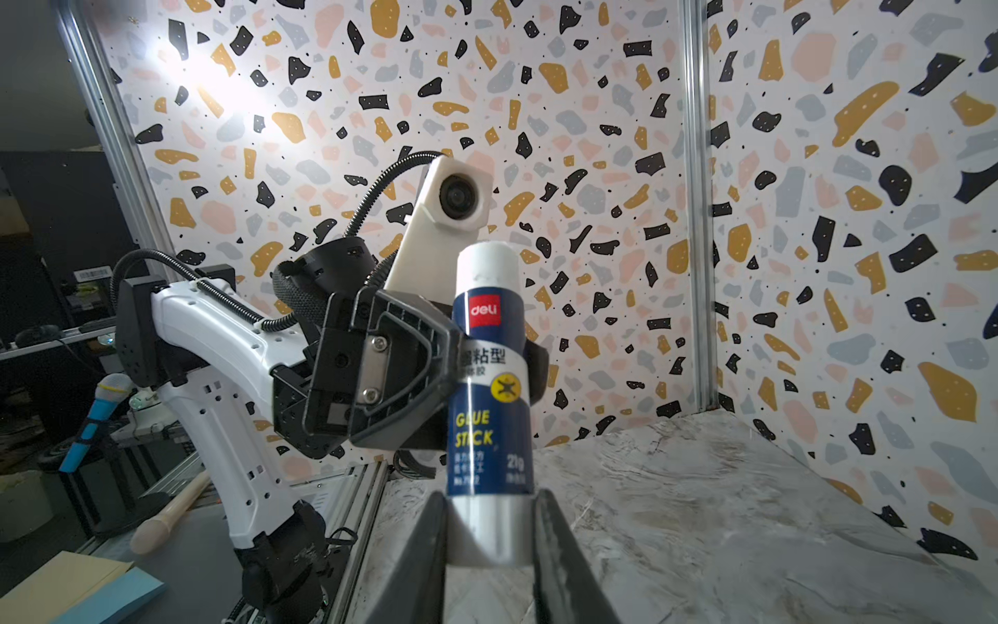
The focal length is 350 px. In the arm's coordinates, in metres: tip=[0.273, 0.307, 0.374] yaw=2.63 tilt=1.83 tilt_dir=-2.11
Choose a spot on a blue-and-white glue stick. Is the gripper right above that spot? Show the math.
Blue-and-white glue stick: at (490, 462)
Going straight down, the gripper lands at: (487, 509)
Error right in the picture ≈ 0.003 m
Error up in the picture ≈ -0.001 m
Picture right, in the arm's axes = (cos(yaw), sin(yaw)) = (cos(2.63), sin(2.63)) = (-0.872, 0.490)
Picture up, in the arm's axes = (-sin(yaw), cos(yaw)) = (-0.490, -0.872)
Move = error right · picture right + error up · picture up = 0.003 · (-0.872, 0.490) + (-0.001) · (-0.490, -0.872) = (-0.002, 0.002) m
Goal = tip + move = (0.273, 0.307) + (-0.002, 0.002) = (0.271, 0.309) m
Distance to move = √((-0.002)² + 0.002²) = 0.003 m
Lined up (within 0.02 m)? 0.003 < 0.02, so yes
